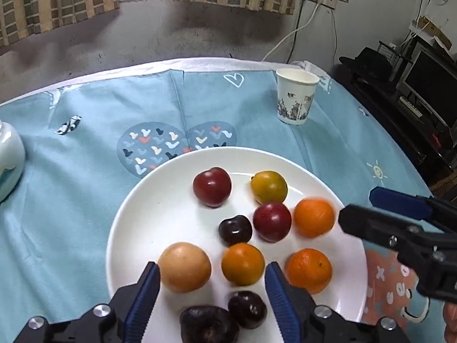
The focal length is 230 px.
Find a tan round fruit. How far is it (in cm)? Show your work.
Location: (185, 266)
Opposite edges: (180, 242), (189, 291)
Size in pixels = √((189 - 180)² + (291 - 242)²) = 50 px
Physical size ≈ 4.2 cm
Distance = focal length · physical size / size in pixels = 230 · 4.2 / 50 = 19.3 cm
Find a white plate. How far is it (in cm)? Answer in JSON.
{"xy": [161, 212], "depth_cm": 23.5}
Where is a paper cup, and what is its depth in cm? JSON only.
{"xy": [297, 85], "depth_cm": 30.1}
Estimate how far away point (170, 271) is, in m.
0.181
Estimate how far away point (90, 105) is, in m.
0.336
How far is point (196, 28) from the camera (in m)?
0.737
